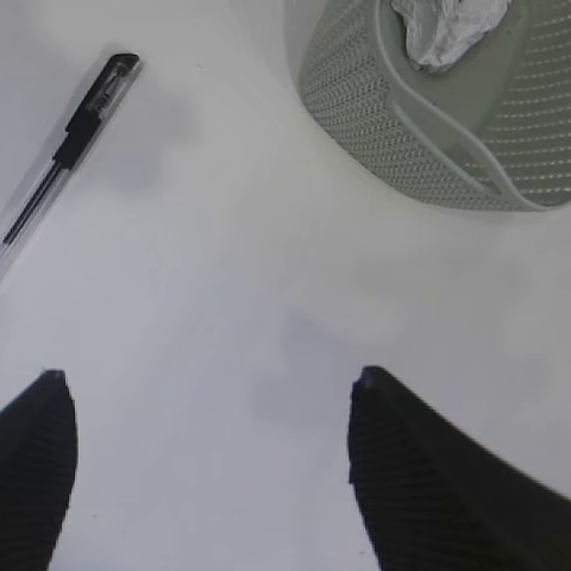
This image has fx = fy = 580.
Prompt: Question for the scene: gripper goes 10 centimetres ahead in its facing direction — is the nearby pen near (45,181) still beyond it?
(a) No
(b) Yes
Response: b

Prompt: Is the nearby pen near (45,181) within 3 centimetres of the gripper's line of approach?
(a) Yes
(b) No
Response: b

